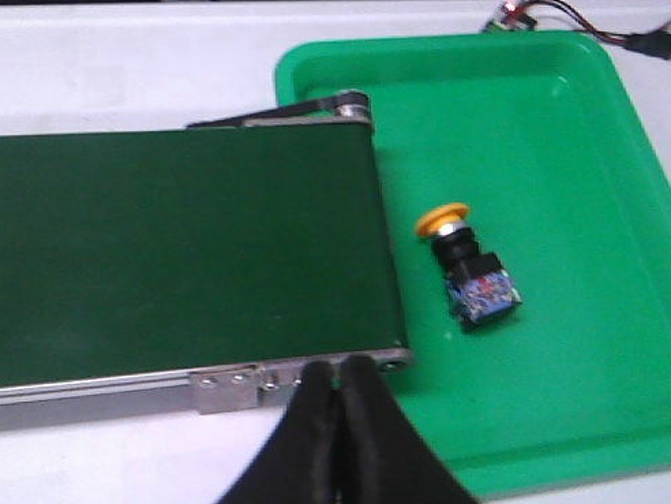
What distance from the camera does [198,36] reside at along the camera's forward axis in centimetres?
52.6

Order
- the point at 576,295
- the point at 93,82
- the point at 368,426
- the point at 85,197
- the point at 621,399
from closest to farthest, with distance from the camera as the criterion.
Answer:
the point at 368,426 → the point at 85,197 → the point at 621,399 → the point at 576,295 → the point at 93,82

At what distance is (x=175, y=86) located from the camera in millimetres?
498

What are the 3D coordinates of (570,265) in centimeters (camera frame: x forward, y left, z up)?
(45.8, -16.0, -0.9)

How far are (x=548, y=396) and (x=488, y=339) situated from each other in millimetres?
48

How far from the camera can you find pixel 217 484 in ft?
1.208

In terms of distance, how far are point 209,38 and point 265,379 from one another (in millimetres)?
306

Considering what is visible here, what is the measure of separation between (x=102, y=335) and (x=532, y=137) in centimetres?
34.5

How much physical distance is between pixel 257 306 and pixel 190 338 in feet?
0.120

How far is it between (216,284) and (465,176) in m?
0.220

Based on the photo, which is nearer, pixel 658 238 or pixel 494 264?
pixel 494 264

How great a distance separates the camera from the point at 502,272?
1.362 ft

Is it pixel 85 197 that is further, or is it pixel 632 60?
pixel 632 60

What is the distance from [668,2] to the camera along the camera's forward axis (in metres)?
0.604

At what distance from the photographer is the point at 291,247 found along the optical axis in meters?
0.364

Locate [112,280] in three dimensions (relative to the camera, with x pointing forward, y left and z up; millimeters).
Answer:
(344, 114, -14)

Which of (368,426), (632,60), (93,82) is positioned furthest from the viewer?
(632,60)

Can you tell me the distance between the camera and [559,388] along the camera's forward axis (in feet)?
1.352

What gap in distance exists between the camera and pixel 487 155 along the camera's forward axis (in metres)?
0.499

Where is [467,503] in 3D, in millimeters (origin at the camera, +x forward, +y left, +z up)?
(73, -14, -27)

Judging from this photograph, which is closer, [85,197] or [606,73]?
[85,197]

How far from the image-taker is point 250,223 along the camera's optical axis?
369mm

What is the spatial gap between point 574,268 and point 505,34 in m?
0.193
